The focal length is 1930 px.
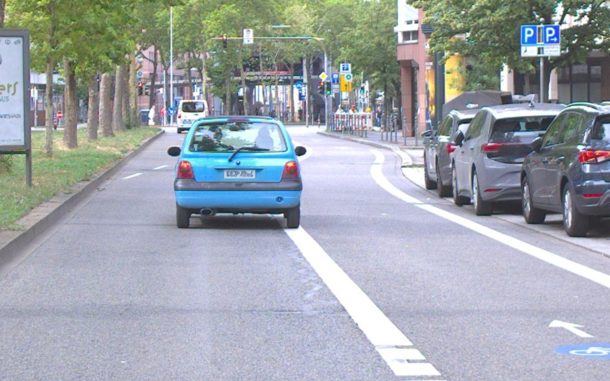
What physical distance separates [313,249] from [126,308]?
6363 mm

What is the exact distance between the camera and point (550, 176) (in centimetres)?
2437

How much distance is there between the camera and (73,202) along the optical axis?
26.5 metres

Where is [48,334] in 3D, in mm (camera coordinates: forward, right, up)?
(12576, -1676, -939)

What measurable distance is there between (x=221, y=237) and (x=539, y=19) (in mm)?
28030

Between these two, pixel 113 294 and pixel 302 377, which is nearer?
pixel 302 377

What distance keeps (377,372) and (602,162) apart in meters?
11.3

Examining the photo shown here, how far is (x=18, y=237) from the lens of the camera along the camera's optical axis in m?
19.6

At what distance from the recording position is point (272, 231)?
76.8 feet

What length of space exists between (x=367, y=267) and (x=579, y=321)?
181 inches

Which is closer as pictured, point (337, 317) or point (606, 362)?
point (606, 362)

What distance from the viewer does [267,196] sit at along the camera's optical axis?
2304 centimetres

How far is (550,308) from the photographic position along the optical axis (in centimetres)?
1476

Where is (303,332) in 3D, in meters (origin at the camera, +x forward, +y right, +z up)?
(13.03, -0.01, -0.95)

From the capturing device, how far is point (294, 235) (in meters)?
22.8

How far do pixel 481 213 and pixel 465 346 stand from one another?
50.3 feet

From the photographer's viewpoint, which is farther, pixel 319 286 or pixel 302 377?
pixel 319 286

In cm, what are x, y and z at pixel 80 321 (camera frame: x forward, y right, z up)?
(1347, -158, -91)

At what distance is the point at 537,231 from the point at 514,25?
24262mm

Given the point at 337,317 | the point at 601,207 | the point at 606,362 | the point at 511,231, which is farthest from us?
the point at 511,231

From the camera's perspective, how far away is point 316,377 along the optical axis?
35.3 ft

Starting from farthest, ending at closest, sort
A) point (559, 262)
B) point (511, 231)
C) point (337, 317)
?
point (511, 231) → point (559, 262) → point (337, 317)

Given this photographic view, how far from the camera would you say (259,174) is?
2303 centimetres
